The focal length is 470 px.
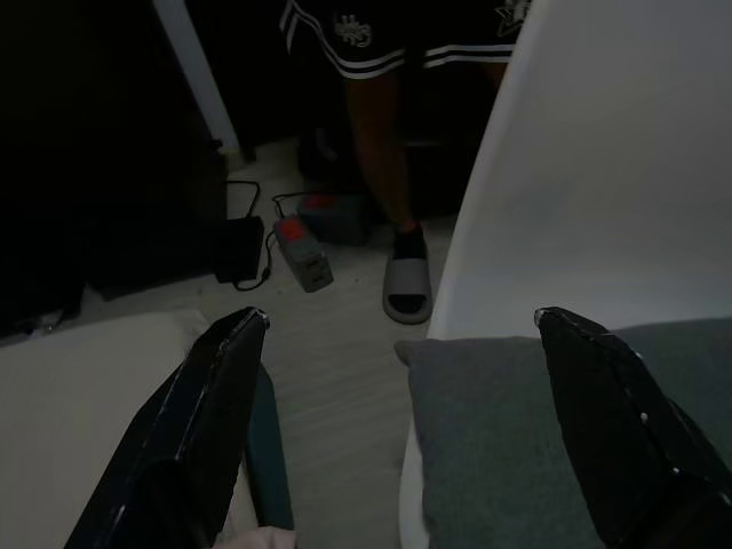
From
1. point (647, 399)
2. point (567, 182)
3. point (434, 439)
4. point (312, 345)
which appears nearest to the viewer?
point (647, 399)

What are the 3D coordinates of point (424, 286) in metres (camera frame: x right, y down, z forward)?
(0.121, 0.030, 1.008)

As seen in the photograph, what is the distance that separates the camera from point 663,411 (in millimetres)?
72

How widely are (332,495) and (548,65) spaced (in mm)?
758

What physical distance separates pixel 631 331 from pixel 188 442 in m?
0.459

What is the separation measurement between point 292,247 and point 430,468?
2.449 ft

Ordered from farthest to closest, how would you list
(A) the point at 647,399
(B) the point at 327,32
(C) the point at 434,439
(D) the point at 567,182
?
(B) the point at 327,32, (D) the point at 567,182, (C) the point at 434,439, (A) the point at 647,399

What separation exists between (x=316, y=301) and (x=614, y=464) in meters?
1.028

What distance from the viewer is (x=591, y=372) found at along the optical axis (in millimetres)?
86

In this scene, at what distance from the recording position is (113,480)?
63mm

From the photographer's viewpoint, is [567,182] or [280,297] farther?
[280,297]

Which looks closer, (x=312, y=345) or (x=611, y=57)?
(x=611, y=57)

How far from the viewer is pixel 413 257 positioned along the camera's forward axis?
1037 mm

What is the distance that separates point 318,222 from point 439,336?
2.217 ft

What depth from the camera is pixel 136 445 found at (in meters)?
0.067

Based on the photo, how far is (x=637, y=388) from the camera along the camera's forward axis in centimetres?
7.6

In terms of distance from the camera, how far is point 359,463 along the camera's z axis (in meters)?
0.858

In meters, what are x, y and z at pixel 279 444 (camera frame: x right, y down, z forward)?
(-0.165, 0.319, 0.861)

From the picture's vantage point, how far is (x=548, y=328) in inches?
4.29

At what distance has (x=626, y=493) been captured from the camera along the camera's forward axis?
0.241ft

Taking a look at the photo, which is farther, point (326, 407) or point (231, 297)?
point (231, 297)

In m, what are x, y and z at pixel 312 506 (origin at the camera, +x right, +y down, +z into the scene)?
(-0.100, 0.420, 0.832)

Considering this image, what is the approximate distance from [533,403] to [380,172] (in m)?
0.622
